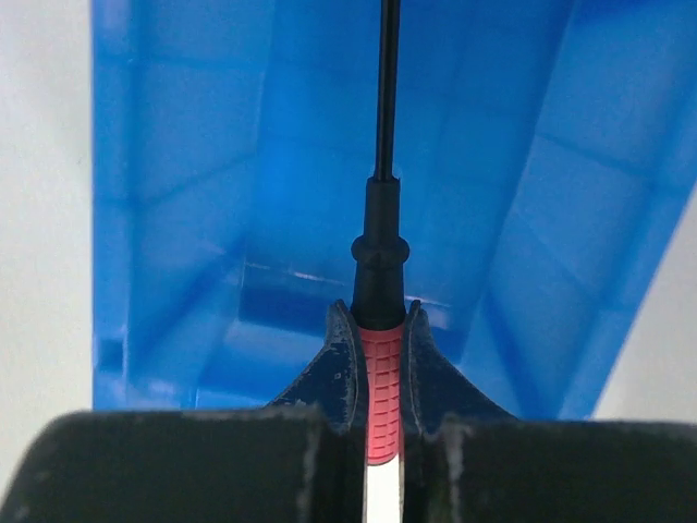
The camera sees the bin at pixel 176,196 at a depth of 16 centimetres.
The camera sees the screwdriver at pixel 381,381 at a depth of 11 centimetres.
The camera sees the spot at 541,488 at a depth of 3 centimetres.
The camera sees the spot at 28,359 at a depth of 28 centimetres.
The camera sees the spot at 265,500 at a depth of 3 centimetres.
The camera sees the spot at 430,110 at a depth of 21 centimetres.
